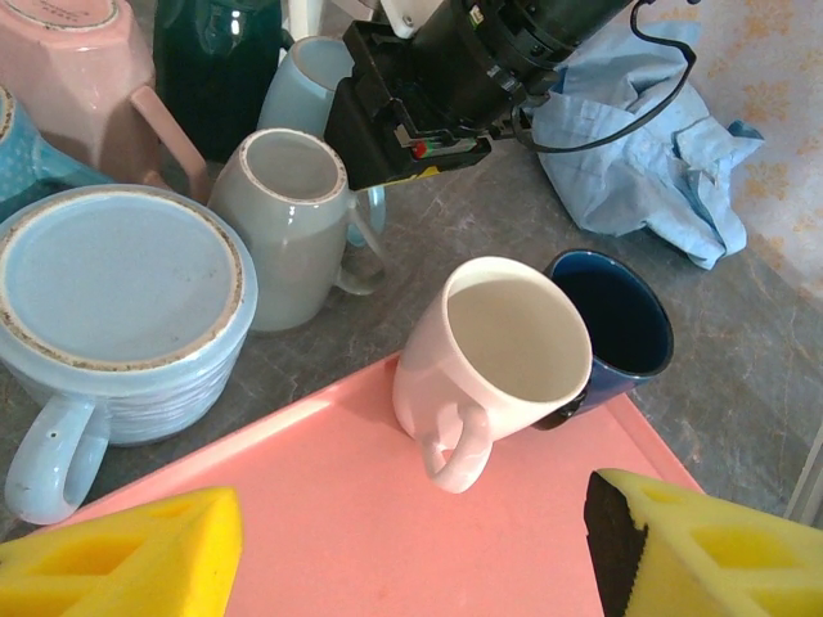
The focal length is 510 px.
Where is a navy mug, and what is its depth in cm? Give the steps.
Pixel: (624, 315)
Endpoints: (602, 403), (612, 259)
Apparent size = √((612 − 602)² + (403 − 259)²) = 144 px
Real size ≈ 9.3 cm
Depth = focal length × real size / apparent size = 510 × 9.3 / 144 = 32.9 cm
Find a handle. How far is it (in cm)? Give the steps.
Pixel: (58, 456)
Endpoints: (30, 520), (86, 398)
Apparent size = √((86 − 30)² + (520 − 398)²) = 134 px
Real size ≈ 4.8 cm
Depth = focal length × real size / apparent size = 510 × 4.8 / 134 = 18.3 cm
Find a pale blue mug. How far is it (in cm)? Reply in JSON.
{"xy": [35, 170], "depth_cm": 20.9}
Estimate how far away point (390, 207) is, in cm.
40.4
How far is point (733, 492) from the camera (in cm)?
37.6
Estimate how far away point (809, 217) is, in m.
0.61
